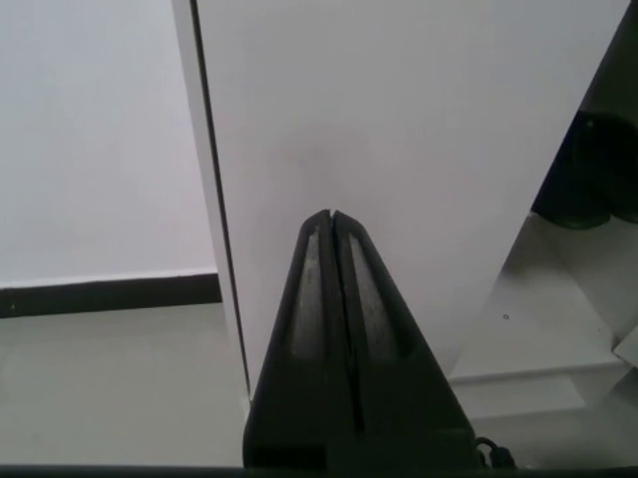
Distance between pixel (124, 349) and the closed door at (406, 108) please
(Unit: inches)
Somewhere around 27.4 inches.

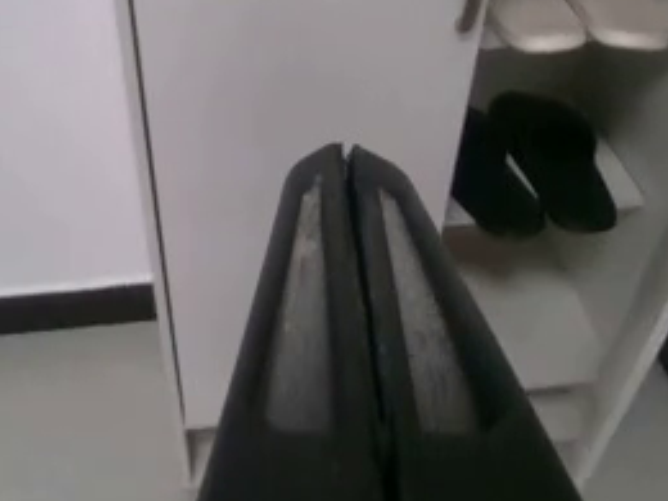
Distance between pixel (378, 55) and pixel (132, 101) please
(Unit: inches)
Somewhere around 7.6 inches.

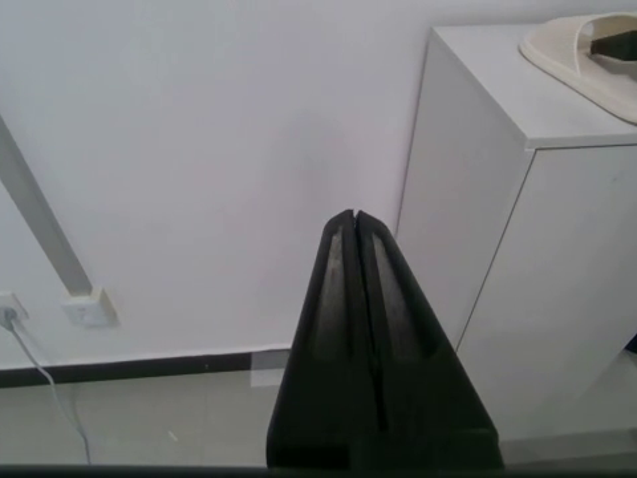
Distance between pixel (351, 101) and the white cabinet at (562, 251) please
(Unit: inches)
Somewhere around 14.4 inches.

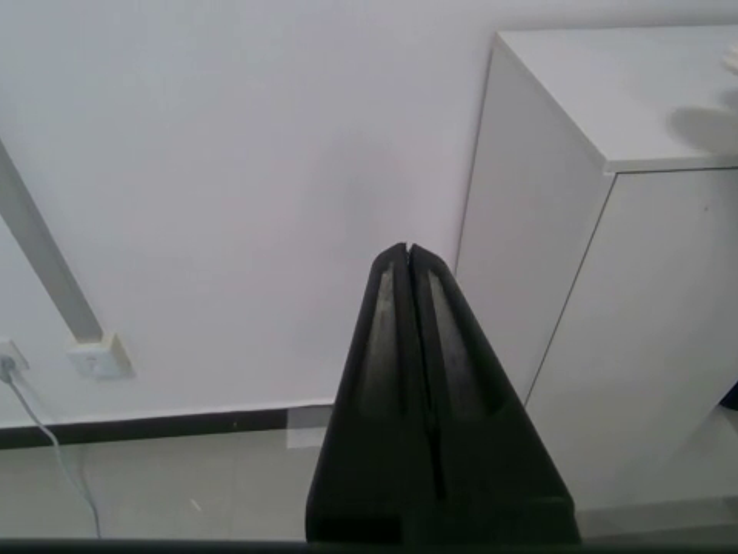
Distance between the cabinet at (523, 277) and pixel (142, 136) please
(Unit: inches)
Somewhere around 19.7 inches.

